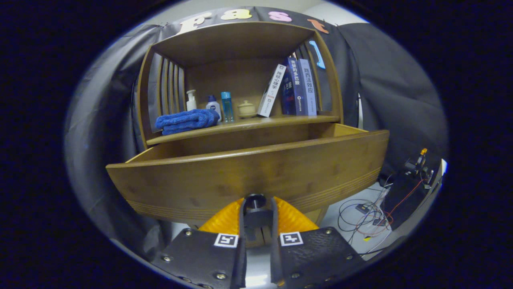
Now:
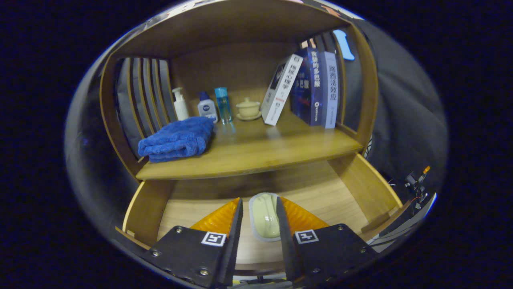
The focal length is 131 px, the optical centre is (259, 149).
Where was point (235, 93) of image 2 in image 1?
[237, 99]
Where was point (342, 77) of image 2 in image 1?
[315, 76]
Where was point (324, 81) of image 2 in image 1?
[302, 79]
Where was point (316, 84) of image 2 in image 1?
[297, 83]
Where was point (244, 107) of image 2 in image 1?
[243, 106]
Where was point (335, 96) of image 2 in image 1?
[311, 89]
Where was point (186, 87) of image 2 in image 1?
[197, 93]
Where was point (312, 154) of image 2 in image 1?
[295, 120]
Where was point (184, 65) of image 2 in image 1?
[197, 75]
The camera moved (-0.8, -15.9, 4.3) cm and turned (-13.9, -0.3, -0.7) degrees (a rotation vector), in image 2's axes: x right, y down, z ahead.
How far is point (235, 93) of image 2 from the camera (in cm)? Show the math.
Same point in image 1: (237, 99)
Lens distortion: too large to triangulate
Estimated depth: about 45.0 cm
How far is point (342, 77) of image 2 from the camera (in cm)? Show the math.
Same point in image 1: (315, 76)
Lens distortion: too large to triangulate
Estimated depth: about 22.7 cm
